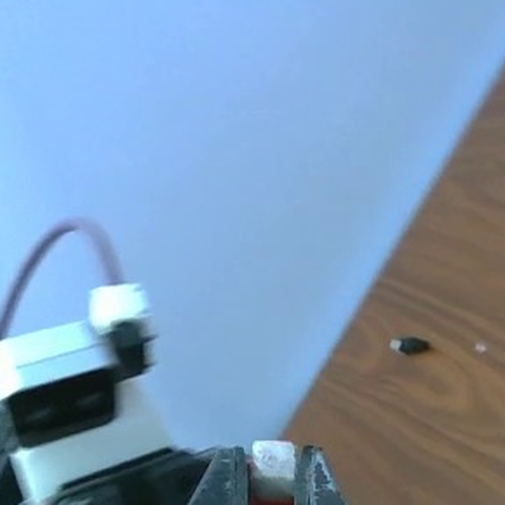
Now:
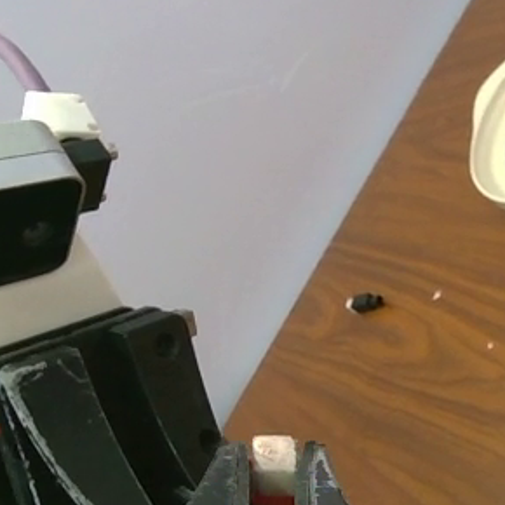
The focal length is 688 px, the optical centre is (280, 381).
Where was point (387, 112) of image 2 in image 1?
[435, 147]
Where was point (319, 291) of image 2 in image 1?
[366, 325]
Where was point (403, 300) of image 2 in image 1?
[447, 347]
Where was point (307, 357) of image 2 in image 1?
[354, 392]
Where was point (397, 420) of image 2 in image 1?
[440, 469]
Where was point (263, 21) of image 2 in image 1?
[316, 64]
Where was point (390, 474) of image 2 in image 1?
out of view
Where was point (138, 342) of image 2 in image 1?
moved
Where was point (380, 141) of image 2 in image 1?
[428, 175]
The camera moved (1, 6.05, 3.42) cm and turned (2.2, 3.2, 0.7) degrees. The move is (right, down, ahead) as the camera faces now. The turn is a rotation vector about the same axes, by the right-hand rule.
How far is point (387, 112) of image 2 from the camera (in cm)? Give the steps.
Same point in image 1: (435, 147)
Lens distortion: small
Corrected for the turn = (435, 147) rotated by (-2.2, -3.2, -0.7) degrees = (391, 177)
Parallax in y = 177 - 112 = 65 px
Pixels from centre = 177 - 381 = -204 px
Depth = (focal length * move down - pixels from centre * move ahead) / parallax = (688 * 6.05 - (-204) * 3.42) / 65 = (4162.4 - (-697.68)) / 65 = 4860.08 / 65 = 74.8 cm
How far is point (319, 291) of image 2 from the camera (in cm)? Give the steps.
Same point in image 1: (366, 325)
Lens distortion: small
Corrected for the turn = (366, 325) rotated by (-2.2, -3.2, -0.7) degrees = (327, 351)
Parallax in y = 351 - 291 = 60 px
Pixels from centre = 351 - 381 = -30 px
Depth = (focal length * move down - pixels from centre * move ahead) / parallax = (688 * 6.05 - (-30) * 3.42) / 60 = (4162.4 - (-102.6)) / 60 = 4265 / 60 = 71.1 cm
